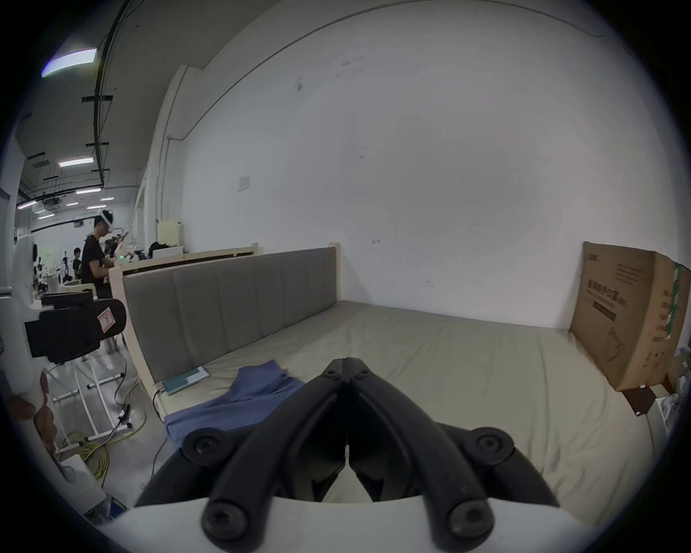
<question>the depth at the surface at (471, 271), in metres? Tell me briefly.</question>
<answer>The depth of the surface at (471, 271) is 0.961 metres.</answer>
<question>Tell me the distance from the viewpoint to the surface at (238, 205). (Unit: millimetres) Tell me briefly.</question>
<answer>The surface at (238, 205) sits 1860 millimetres from the camera.</answer>
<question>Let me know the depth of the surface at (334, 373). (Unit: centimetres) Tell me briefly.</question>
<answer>Seen from the camera, the surface at (334, 373) lies at a depth of 9.1 centimetres.</answer>
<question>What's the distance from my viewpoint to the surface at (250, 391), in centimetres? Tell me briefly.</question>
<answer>The surface at (250, 391) is at a depth of 46.8 centimetres.</answer>
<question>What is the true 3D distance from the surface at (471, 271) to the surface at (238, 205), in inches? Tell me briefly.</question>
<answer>The surface at (238, 205) lies at a distance from the surface at (471, 271) of about 83.5 inches.</answer>
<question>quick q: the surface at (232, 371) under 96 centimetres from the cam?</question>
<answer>Yes</answer>
